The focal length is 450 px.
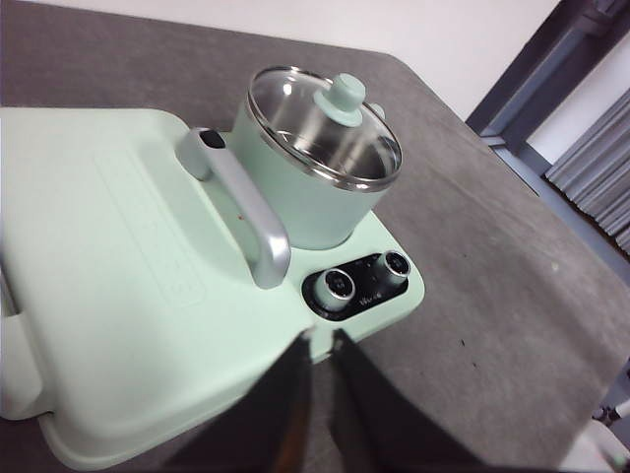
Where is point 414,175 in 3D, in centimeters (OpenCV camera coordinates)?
(15.2, -10.1, 73.7)

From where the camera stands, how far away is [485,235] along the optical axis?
71.5 cm

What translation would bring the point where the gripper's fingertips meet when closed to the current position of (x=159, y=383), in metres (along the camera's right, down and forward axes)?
(-0.090, 0.051, 0.123)

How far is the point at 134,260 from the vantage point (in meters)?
0.287

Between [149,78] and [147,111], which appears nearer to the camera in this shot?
[147,111]

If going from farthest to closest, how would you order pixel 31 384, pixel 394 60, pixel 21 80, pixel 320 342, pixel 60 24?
pixel 394 60 > pixel 60 24 > pixel 21 80 > pixel 320 342 > pixel 31 384

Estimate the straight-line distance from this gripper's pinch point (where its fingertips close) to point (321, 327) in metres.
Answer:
0.244

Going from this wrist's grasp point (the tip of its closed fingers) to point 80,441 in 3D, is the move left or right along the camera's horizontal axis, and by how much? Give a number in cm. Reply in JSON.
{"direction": "left", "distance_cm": 12.3}

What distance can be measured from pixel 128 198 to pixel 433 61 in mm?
1080

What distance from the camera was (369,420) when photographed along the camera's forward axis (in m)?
0.077

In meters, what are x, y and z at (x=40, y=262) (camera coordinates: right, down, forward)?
(-0.162, 0.015, 0.259)

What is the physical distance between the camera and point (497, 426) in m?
0.460

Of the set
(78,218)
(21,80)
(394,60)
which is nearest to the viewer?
(78,218)

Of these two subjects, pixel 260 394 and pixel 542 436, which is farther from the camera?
pixel 542 436

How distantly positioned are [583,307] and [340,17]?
692 millimetres

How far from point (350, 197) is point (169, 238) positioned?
148mm

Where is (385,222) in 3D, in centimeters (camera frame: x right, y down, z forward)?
(8.6, -2.0, 61.0)

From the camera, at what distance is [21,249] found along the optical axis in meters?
0.259

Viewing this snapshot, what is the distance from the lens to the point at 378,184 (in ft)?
1.243

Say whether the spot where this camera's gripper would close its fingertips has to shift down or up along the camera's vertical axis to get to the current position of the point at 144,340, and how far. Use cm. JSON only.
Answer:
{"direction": "down", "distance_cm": 3.0}

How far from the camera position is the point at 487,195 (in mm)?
812

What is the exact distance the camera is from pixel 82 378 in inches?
9.08

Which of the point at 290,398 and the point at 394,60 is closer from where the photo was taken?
the point at 290,398

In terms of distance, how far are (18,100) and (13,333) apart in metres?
0.316

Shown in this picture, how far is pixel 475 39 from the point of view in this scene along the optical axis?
1.239 m

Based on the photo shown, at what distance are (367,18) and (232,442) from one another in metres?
1.006

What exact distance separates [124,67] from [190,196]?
0.316 m
